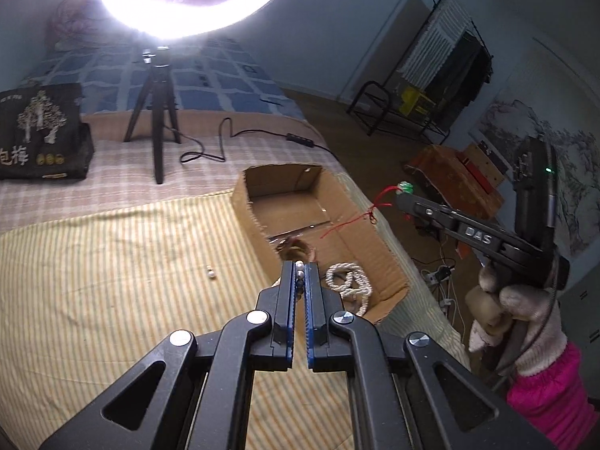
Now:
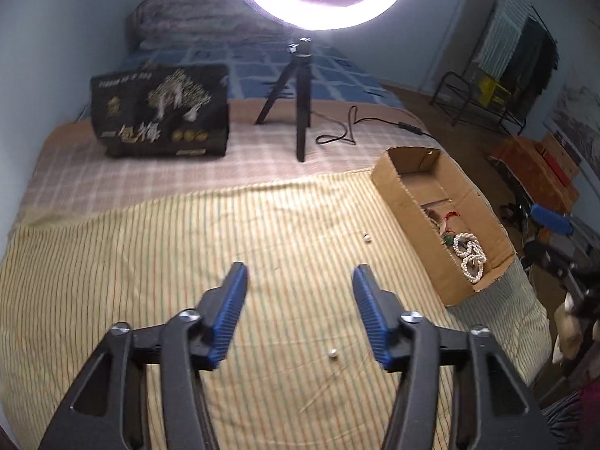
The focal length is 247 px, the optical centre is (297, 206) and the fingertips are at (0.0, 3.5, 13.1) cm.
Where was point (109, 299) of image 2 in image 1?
out of view
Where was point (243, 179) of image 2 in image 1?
[94, 206]
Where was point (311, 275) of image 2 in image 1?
[145, 315]
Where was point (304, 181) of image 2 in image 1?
[151, 208]
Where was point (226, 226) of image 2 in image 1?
[72, 259]
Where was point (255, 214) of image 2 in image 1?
[98, 246]
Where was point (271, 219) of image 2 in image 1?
[112, 251]
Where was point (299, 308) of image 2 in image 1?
[132, 350]
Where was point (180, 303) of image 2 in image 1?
[36, 336]
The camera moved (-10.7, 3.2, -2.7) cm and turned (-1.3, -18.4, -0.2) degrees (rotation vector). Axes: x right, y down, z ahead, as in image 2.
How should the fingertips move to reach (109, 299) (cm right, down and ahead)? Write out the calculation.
Same point in image 1: out of view, so can't triangulate
Depth: about 20.4 cm
Right of the camera: about -21.5 cm
Down from the camera: about 10.5 cm
Offset = (right, down, depth) - fingertips = (-21.5, 10.5, 20.4) - (0.0, 3.5, 13.1) = (-21.5, 7.0, 7.3) cm
Would closing now pinch that exact spot? no
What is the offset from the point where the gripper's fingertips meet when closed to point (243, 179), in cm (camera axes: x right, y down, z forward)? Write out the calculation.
Same point in image 1: (94, 206)
Lens distortion: too large to triangulate
Depth: about 36.0 cm
Right of the camera: about -8.1 cm
Down from the camera: about -4.0 cm
Offset = (right, down, depth) - fingertips = (-8.1, -4.0, 36.0) - (0.0, 3.5, 13.1) = (-8.1, -7.5, 22.9) cm
Would closing now pinch that exact spot? no
